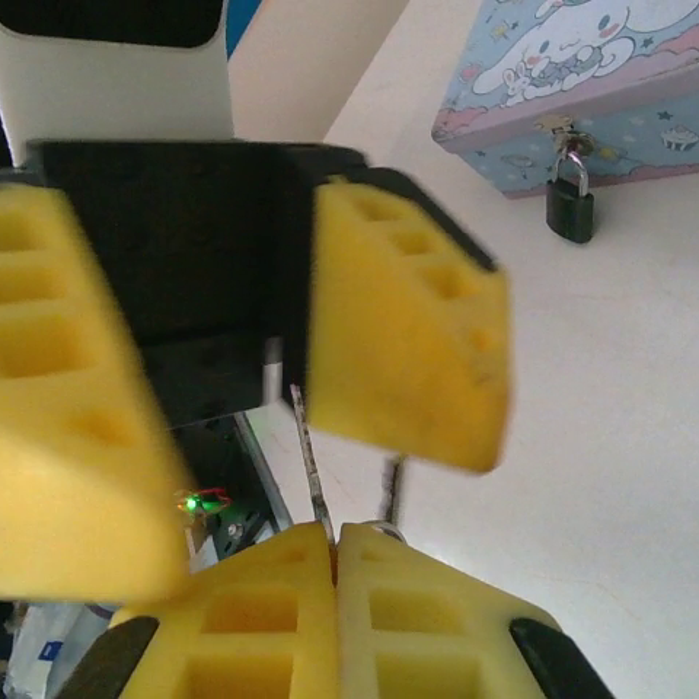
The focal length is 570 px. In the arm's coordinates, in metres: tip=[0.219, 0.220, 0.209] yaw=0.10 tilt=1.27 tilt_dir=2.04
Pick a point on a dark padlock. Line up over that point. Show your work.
Dark padlock: pixel (568, 204)
Spot straight below the gripper: (334, 554)
Error right in the image ≈ 0.002 m
Error up in the image ≈ 0.227 m
Image right, in the arm's axes = (cos(yaw), sin(yaw)) = (cos(0.10), sin(0.10)) = (0.995, 0.100)
Image up, in the arm's axes = (-sin(yaw), cos(yaw)) = (-0.100, 0.995)
Move = error right * image right + error up * image up = 0.002 * (0.995, 0.100) + 0.227 * (-0.100, 0.995) = (-0.021, 0.226) m
New position = tip + move = (0.219, 0.220) + (-0.021, 0.226) = (0.198, 0.446) m
Length of the move = sqrt((-0.021)^2 + 0.226^2) = 0.227 m
Already lined up (within 0.02 m)? 0.227 >= 0.02, so no
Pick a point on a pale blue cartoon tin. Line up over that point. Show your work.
Pale blue cartoon tin: pixel (621, 64)
Spot straight below the gripper: (334, 554)
Error right in the image ≈ 0.059 m
Error up in the image ≈ 0.230 m
Image right, in the arm's axes = (cos(yaw), sin(yaw)) = (cos(0.10), sin(0.10)) = (0.995, 0.100)
Image up, in the arm's axes = (-sin(yaw), cos(yaw)) = (-0.100, 0.995)
Move = error right * image right + error up * image up = 0.059 * (0.995, 0.100) + 0.230 * (-0.100, 0.995) = (0.036, 0.235) m
New position = tip + move = (0.219, 0.220) + (0.036, 0.235) = (0.255, 0.455) m
Length of the move = sqrt(0.036^2 + 0.235^2) = 0.238 m
Already lined up (within 0.02 m)? 0.238 >= 0.02, so no
